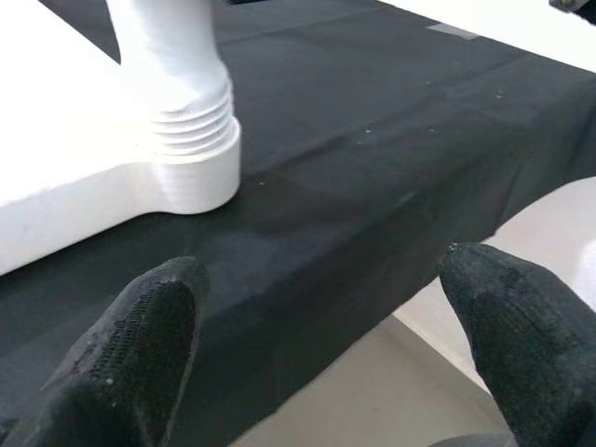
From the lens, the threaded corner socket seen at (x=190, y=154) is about 181 mm away.
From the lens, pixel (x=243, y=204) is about 207 mm away.
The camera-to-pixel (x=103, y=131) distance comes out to 191 mm.
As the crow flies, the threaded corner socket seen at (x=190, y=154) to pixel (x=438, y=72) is 290 mm.
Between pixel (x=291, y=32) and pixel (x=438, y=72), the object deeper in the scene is pixel (x=291, y=32).
